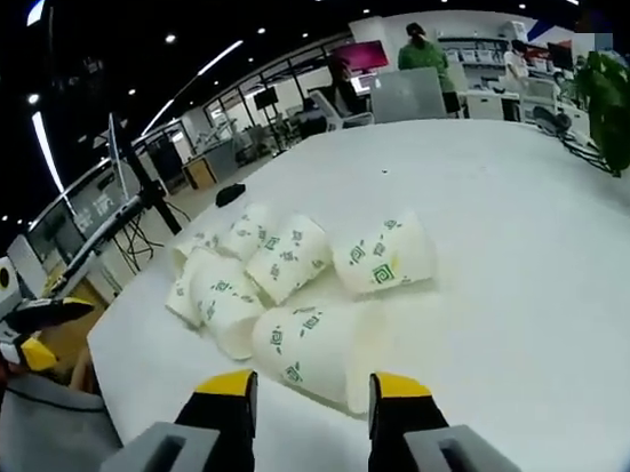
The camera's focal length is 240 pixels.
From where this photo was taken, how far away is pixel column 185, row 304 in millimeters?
231 millimetres
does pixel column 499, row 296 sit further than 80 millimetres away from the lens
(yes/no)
yes
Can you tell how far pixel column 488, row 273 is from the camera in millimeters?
191 millimetres
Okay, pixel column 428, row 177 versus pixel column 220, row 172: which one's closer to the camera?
pixel column 428, row 177
